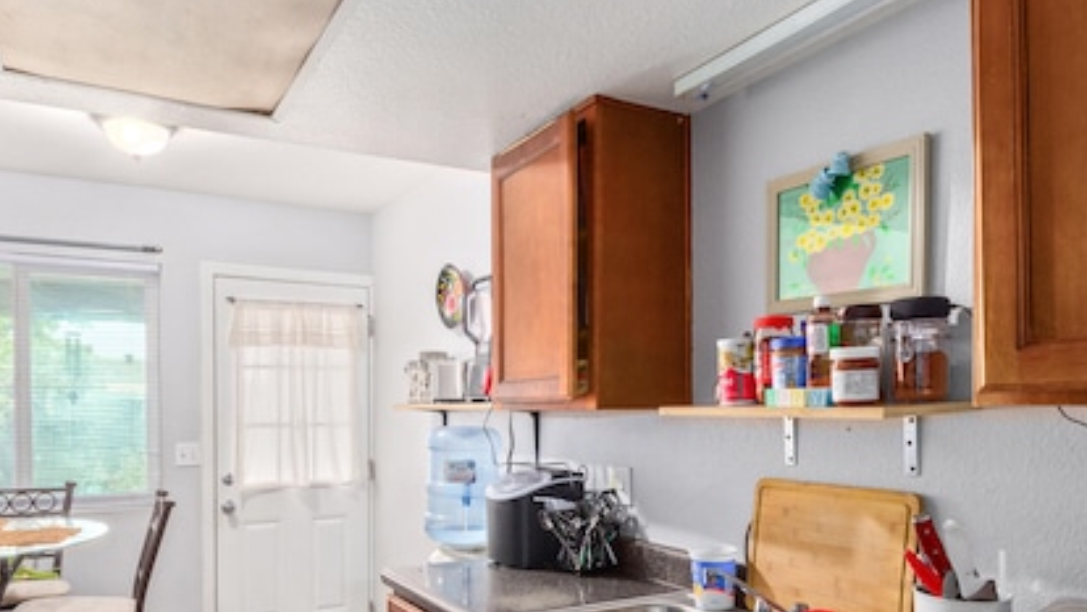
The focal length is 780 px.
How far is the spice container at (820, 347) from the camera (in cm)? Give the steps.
Edge pixels: (822, 295), (822, 387)
Real span: about 18.3 cm
Span in pixels = 387 - 295 = 92 px
Distance from the camera = focal length * real span / span in pixels = 780 * 18.3 / 92 = 155.2 cm
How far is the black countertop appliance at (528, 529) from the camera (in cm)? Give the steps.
Edge pixels: (534, 468), (534, 569)
Real span: about 30.4 cm
Span in pixels = 569 - 468 = 101 px
Distance from the camera = focal length * real span / span in pixels = 780 * 30.4 / 101 = 234.8 cm
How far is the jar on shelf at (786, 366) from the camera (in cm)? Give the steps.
Edge pixels: (790, 335), (785, 406)
Real span: about 14.2 cm
Span in pixels = sqrt((790 - 785)^2 + (406 - 335)^2) = 71 px
Distance from the camera = focal length * real span / span in pixels = 780 * 14.2 / 71 = 156.0 cm
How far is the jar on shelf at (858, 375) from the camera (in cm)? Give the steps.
Edge pixels: (854, 345), (854, 405)
Real span: about 10.9 cm
Span in pixels = 405 - 345 = 60 px
Distance from the camera = focal length * real span / span in pixels = 780 * 10.9 / 60 = 141.7 cm
